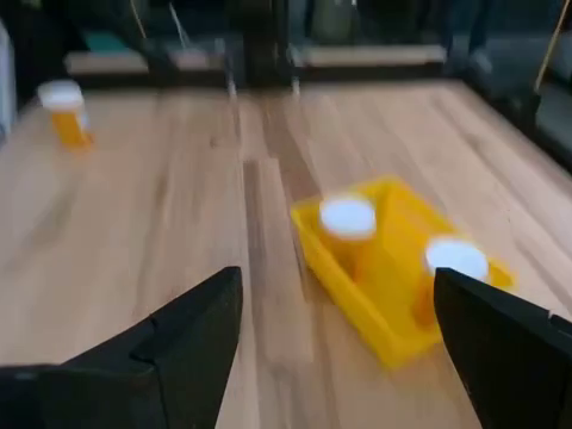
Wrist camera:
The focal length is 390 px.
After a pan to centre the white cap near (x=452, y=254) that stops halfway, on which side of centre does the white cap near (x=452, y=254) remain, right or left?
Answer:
Right
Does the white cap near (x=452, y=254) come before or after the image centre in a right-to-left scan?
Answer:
Before
